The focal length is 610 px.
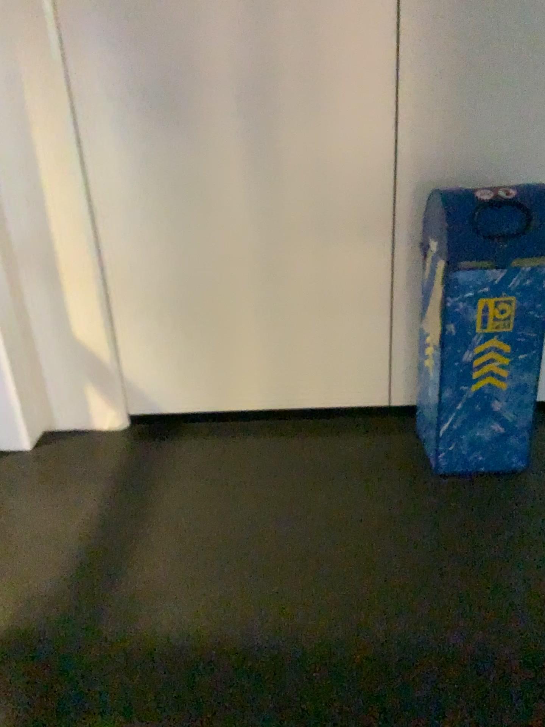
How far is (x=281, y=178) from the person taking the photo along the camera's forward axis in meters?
2.44

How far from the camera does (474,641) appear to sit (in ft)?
5.67

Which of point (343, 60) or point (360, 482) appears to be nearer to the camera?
point (343, 60)

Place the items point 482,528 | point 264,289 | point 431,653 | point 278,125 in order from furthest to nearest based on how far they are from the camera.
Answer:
1. point 264,289
2. point 278,125
3. point 482,528
4. point 431,653

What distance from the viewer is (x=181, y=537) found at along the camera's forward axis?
7.27 ft

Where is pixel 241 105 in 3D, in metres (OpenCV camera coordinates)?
(-0.12, -0.96, 2.34)

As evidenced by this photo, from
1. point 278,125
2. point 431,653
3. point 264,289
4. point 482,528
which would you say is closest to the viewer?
point 431,653

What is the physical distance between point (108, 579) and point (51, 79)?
184 cm

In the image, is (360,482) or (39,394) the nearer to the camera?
(360,482)

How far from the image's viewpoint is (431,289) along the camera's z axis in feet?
7.29

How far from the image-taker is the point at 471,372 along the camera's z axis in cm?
225

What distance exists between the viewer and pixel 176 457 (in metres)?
2.72

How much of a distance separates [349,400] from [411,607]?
114cm

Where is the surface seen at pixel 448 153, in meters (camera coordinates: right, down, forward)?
(0.69, -0.79, 2.37)

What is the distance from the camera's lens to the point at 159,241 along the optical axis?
8.44 feet

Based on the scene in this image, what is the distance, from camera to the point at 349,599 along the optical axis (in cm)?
190

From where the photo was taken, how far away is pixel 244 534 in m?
2.21

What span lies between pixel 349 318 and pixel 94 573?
4.74 feet

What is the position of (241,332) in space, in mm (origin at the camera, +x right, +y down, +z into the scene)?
(-134, -104, 2723)

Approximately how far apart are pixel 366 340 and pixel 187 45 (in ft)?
4.56

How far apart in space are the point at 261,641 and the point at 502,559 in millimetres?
845

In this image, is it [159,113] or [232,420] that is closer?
[159,113]

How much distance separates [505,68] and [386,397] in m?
1.43
